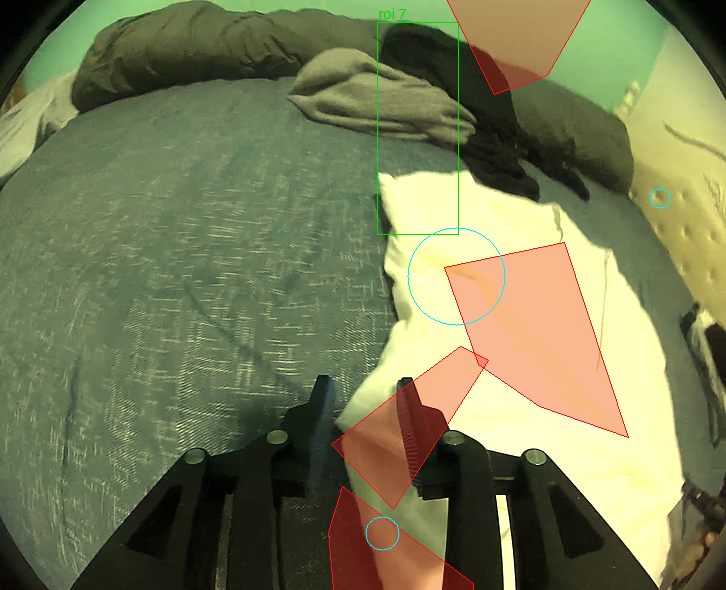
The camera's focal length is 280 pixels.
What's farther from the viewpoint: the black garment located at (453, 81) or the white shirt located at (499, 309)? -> The black garment is more distant.
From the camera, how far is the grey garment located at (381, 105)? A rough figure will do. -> Roughly 31 cm from the viewpoint.
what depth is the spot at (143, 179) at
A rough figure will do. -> That's 19 cm.
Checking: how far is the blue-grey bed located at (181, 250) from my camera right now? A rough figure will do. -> About 16 cm.
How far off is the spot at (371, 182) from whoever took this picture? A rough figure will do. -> The spot at (371, 182) sits about 25 cm away.
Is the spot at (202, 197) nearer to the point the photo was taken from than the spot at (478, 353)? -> no
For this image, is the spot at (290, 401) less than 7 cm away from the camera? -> no
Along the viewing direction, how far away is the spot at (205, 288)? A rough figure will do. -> The camera is 15 cm from the spot at (205, 288).
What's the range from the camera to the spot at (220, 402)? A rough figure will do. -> The spot at (220, 402) sits about 11 cm away.
